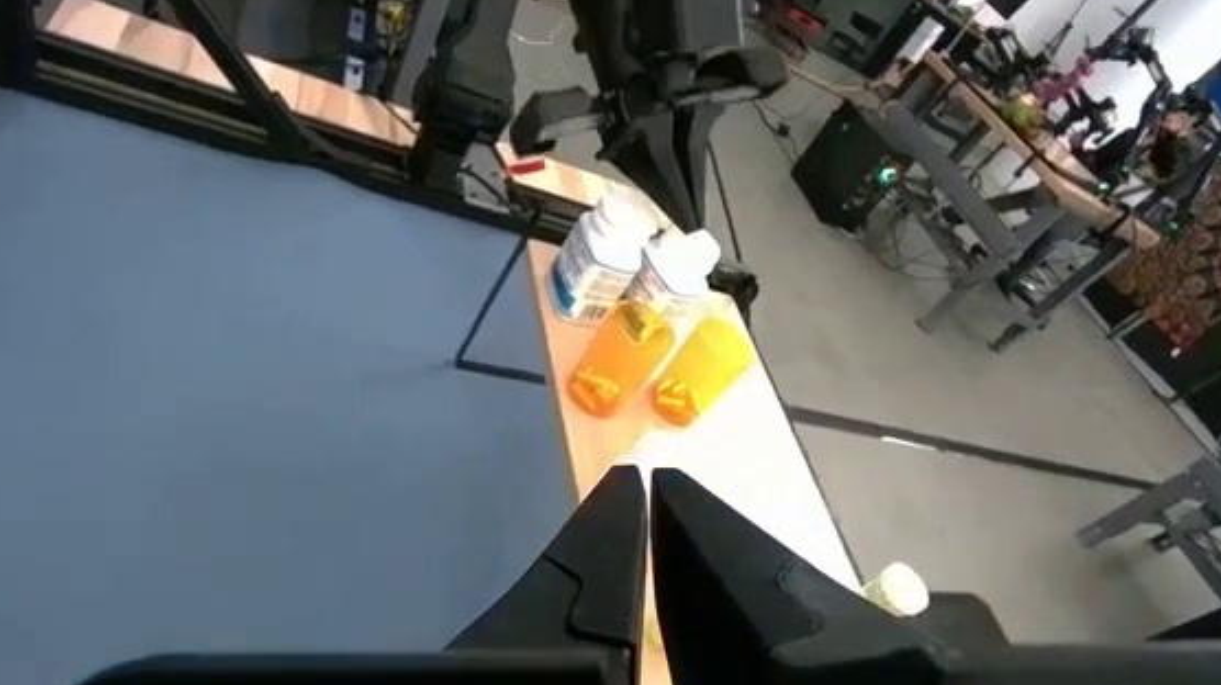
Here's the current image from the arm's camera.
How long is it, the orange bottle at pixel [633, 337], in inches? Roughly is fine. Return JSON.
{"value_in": 3}
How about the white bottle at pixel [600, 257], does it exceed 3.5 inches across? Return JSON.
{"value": false}
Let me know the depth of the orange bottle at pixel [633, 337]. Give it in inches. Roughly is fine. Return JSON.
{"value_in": 16}
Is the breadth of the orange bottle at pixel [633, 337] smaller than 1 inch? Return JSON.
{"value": false}
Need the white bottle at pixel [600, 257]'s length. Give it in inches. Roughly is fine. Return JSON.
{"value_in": 3}
